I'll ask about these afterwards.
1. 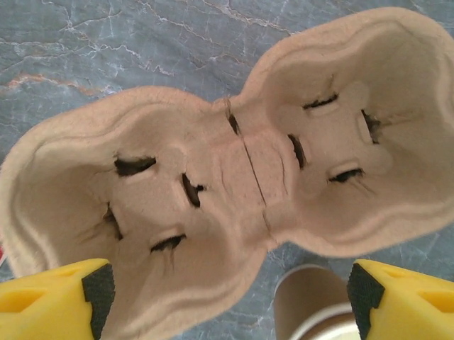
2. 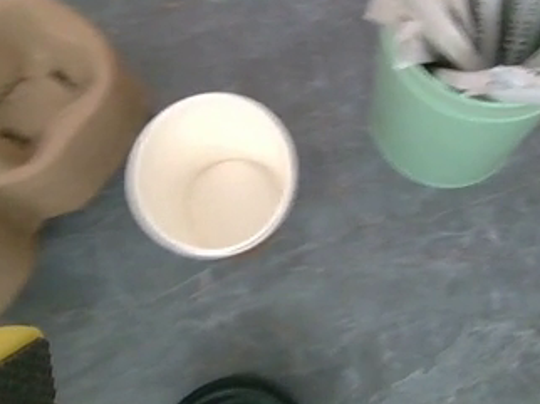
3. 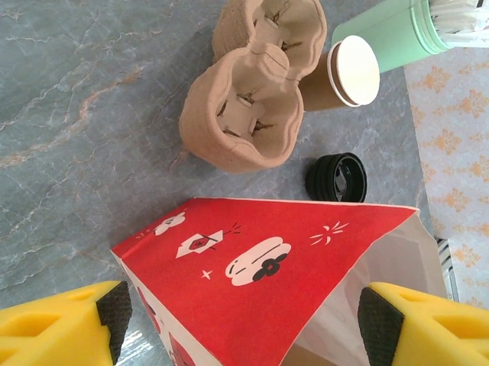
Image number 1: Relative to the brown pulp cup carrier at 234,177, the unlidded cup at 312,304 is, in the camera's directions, 4.8 cm right, 8.0 cm down and 4.5 cm forward.
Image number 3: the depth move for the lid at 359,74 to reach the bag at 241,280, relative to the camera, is closer
